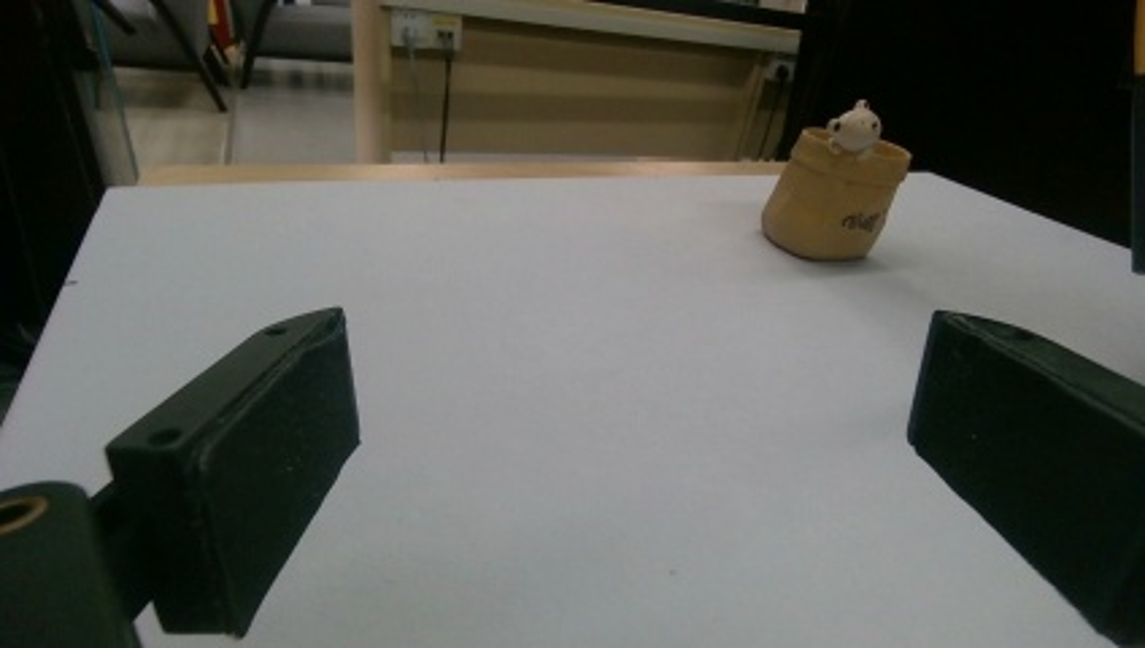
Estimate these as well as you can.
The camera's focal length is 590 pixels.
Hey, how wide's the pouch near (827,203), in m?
Around 0.079 m.
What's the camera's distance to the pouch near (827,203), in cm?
Around 39.6 cm.
